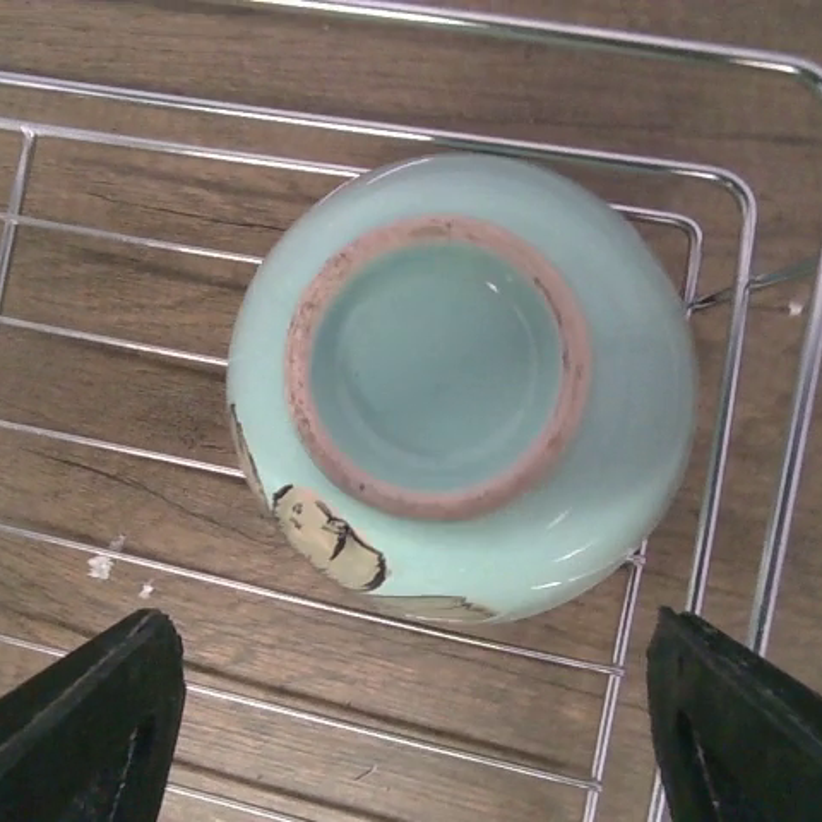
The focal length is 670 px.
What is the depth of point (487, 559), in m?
0.13
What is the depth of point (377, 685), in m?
0.20
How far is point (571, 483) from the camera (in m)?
0.12
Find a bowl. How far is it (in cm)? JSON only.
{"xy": [463, 386], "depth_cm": 11.6}
